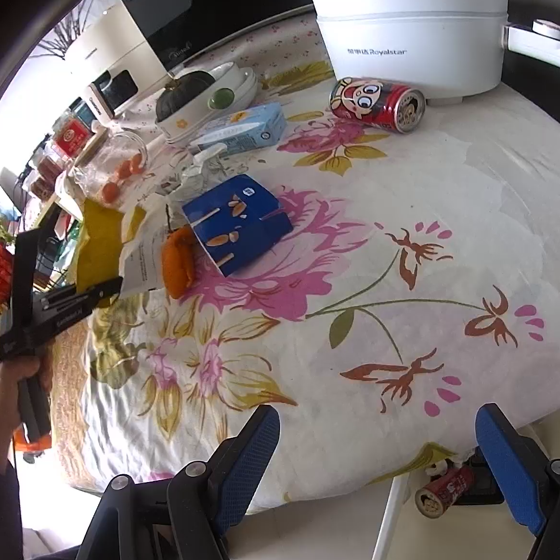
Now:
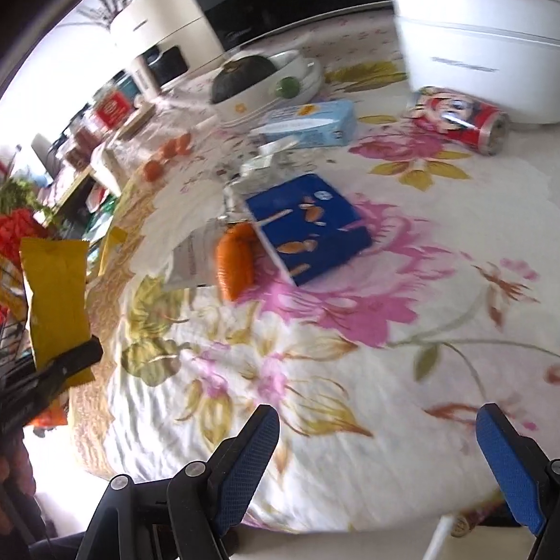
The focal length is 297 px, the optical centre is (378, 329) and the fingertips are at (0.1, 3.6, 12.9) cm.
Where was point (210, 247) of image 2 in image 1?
[158, 253]
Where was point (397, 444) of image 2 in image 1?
[318, 410]
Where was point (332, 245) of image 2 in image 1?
[254, 234]
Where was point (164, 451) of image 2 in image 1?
[129, 447]
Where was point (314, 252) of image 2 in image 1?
[236, 241]
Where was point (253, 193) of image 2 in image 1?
[189, 199]
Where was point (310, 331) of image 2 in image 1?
[239, 314]
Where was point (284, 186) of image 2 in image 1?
[216, 188]
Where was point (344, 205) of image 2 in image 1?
[267, 197]
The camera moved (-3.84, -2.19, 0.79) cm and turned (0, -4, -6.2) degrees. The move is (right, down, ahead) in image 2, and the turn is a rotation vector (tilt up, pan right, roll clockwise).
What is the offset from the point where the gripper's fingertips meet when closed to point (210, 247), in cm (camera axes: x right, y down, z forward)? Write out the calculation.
In image 1: (158, 253)
Lens distortion: too large to triangulate
Depth by eye ≈ 23.4 cm
Right of the camera ≈ -15.4 cm
Down from the camera ≈ -7.6 cm
Offset = (right, down, depth) - fingertips = (-15.4, -7.6, 23.4) - (0.1, 3.6, 12.9) = (-15.5, -11.2, 10.5) cm
Is that point where the fingertips would close? no
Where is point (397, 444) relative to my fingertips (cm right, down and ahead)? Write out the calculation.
In image 1: (318, 410)
Lens distortion: small
With the camera's turn undone = (318, 410) rotated by (0, 4, 6.2) degrees = (331, 403)
Parallax in x = 331 - 397 = -66 px
Pixels from centre = 331 - 378 = -47 px
Depth = (focal length × move right - pixels from centre × move ahead) / parallax = (297 × (-3.84) - (-47) × 0.79) / (-66) = (-1140.48 - (-37.13)) / (-66) = -1103.35 / (-66) = 16.7 cm
Right of the camera ≈ 1.1 cm
Down from the camera ≈ 6.8 cm
Offset = (right, down, depth) - fingertips = (1.1, 6.8, 16.7) - (0.1, 3.6, 12.9) = (1.0, 3.2, 3.8) cm
Is that point where the fingertips would close? no
